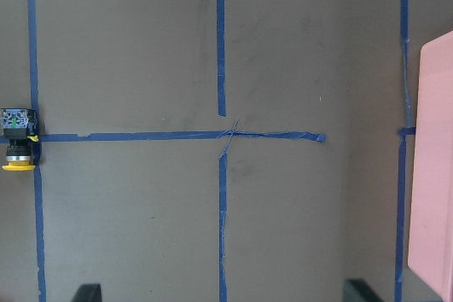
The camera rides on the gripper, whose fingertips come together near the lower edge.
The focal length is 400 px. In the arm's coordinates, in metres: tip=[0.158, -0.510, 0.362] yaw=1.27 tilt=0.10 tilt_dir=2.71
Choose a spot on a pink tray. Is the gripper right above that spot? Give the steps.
Pink tray: pixel (436, 225)
Where the gripper would land: (199, 189)
Offset right in the picture ~ 0.275 m
Offset up in the picture ~ -0.042 m
Picture right, in the arm's axes = (cos(yaw), sin(yaw)) = (cos(1.27), sin(1.27)) = (0.296, 0.955)
Picture up, in the arm's axes = (-sin(yaw), cos(yaw)) = (-0.955, 0.296)
Move = offset right * picture right + offset up * picture up = 0.275 * (0.296, 0.955) + (-0.042) * (-0.955, 0.296) = (0.122, 0.250) m
Target = tip + move = (0.158, -0.510) + (0.122, 0.250) = (0.280, -0.260) m
Distance to move = sqrt(0.122**2 + 0.250**2) = 0.278 m
Lined up (within 0.02 m)? 0.278 >= 0.02, so no
